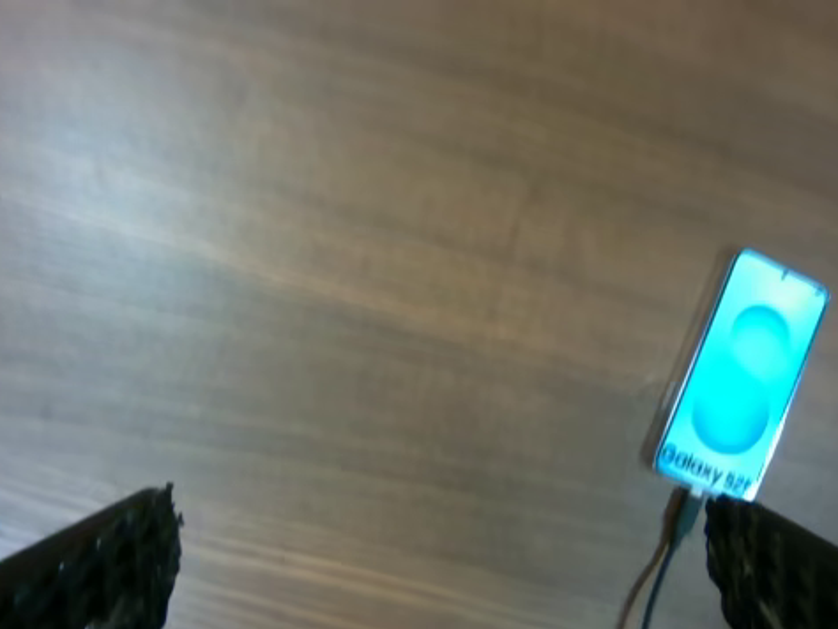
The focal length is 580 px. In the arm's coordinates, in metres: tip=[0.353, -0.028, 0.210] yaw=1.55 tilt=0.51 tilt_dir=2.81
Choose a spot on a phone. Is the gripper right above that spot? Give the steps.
Phone: at (739, 382)
Where the gripper would land: (385, 390)
Offset right in the image ≈ 0.214 m
Offset up in the image ≈ 0.003 m
Image right, in the arm's axes = (cos(yaw), sin(yaw)) = (cos(1.55), sin(1.55)) = (0.021, 1.000)
Image up, in the arm's axes = (-sin(yaw), cos(yaw)) = (-1.000, 0.021)
Move = offset right · image right + offset up · image up = 0.214 · (0.021, 1.000) + 0.003 · (-1.000, 0.021) = (0.001, 0.214) m
New position = tip + move = (0.353, -0.028) + (0.001, 0.214) = (0.354, 0.186) m
Length of the move = √(0.001² + 0.214²) = 0.214 m
Lined up (within 0.02 m)? 0.214 ≥ 0.02, so no
